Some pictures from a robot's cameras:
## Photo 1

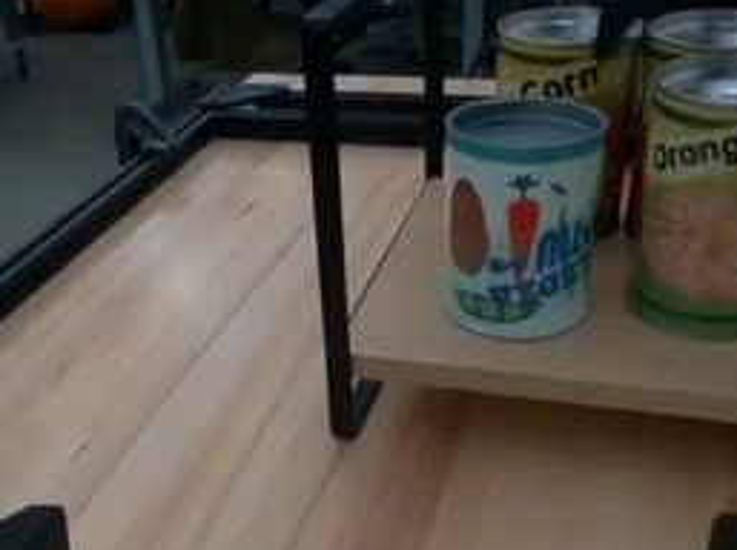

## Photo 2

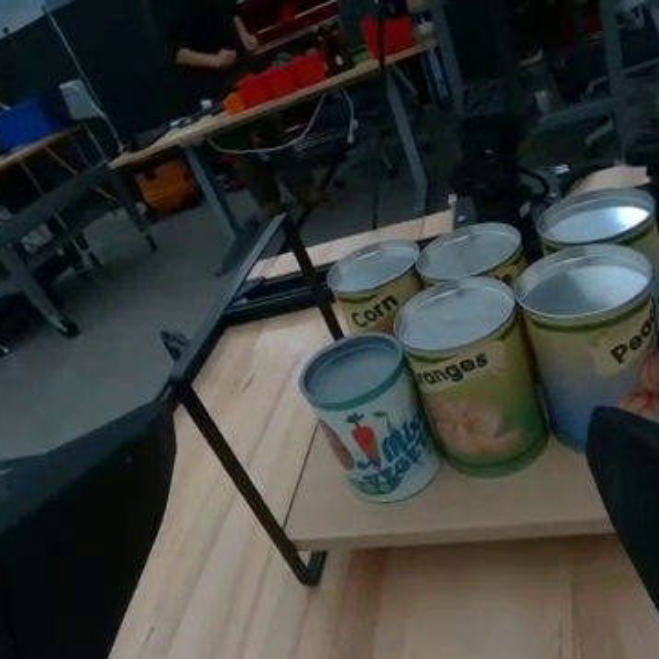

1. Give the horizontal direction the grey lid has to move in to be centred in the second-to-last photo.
left
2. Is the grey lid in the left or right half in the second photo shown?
right
